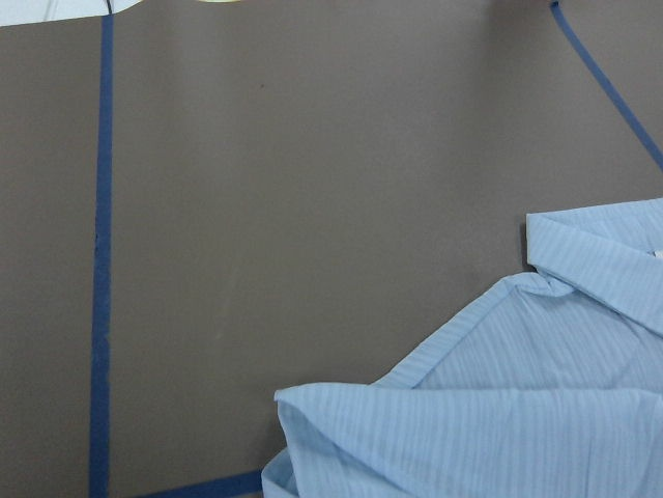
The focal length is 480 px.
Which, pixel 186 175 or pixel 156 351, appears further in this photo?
pixel 186 175

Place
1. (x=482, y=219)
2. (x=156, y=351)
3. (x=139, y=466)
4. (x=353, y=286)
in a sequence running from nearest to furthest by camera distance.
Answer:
(x=139, y=466), (x=156, y=351), (x=353, y=286), (x=482, y=219)

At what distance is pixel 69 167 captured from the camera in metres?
0.336

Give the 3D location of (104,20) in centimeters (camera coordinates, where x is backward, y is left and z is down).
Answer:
(-41.8, 19.8, -20.1)

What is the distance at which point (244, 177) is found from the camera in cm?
33.6

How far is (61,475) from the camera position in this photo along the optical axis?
23.7cm

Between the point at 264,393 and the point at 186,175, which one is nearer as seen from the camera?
the point at 264,393

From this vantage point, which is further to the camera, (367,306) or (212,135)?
(212,135)

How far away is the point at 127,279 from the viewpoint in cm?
29.3

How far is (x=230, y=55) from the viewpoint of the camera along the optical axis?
15.74 inches

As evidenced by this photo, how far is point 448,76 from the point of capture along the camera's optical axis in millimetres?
395

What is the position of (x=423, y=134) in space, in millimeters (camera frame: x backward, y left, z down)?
(-361, -68, -88)

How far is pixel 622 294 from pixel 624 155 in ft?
0.401

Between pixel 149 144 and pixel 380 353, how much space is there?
0.222 metres

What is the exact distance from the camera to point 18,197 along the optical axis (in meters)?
0.322

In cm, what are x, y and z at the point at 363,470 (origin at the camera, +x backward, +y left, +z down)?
(-23.7, -1.5, 10.8)

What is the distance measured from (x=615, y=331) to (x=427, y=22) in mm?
303

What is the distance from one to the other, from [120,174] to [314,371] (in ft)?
0.635

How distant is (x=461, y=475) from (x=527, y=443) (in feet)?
0.126

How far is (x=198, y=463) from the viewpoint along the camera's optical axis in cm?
24.2

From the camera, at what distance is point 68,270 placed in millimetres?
296

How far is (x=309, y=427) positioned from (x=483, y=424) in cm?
9.1

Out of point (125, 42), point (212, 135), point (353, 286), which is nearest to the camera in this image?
point (353, 286)
